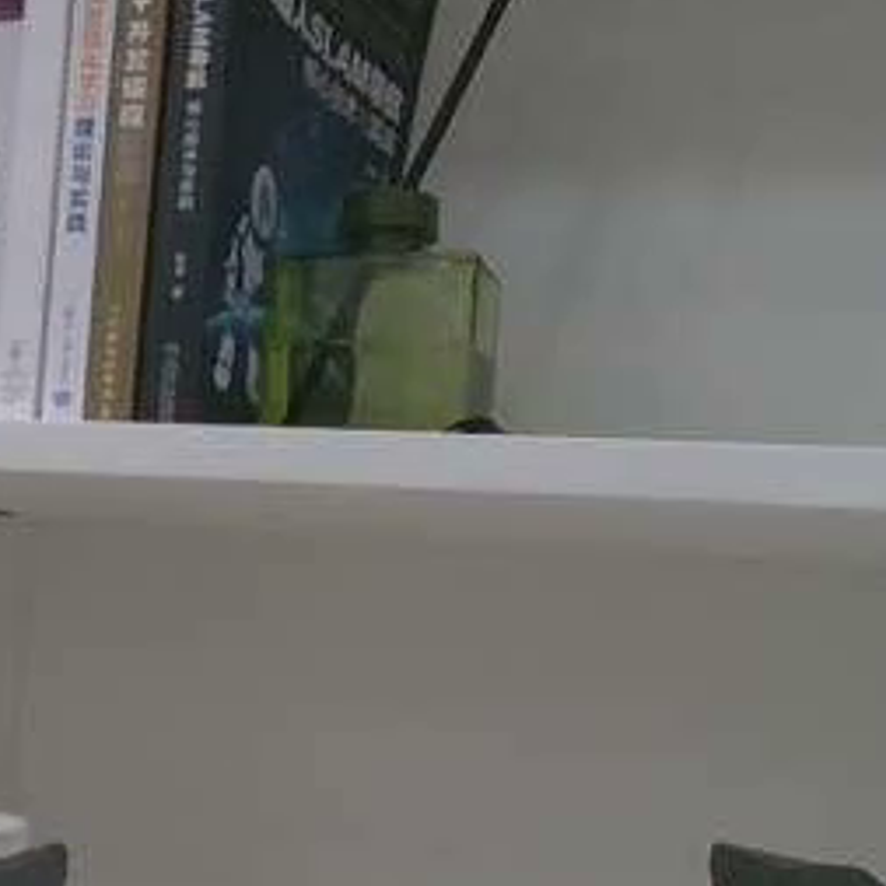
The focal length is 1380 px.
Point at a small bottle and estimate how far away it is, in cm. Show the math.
Pixel: (379, 327)
Edges: (277, 301), (497, 316)
Span in pixels = sqrt((497 - 277)^2 + (316 - 301)^2) = 221 px
Real span ≈ 9.0 cm
Depth = focal length * real span / span in pixels = 1380 * 9.0 / 221 = 56.2 cm
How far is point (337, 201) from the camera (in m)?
0.628
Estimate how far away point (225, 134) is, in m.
0.521
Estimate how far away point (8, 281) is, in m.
0.536
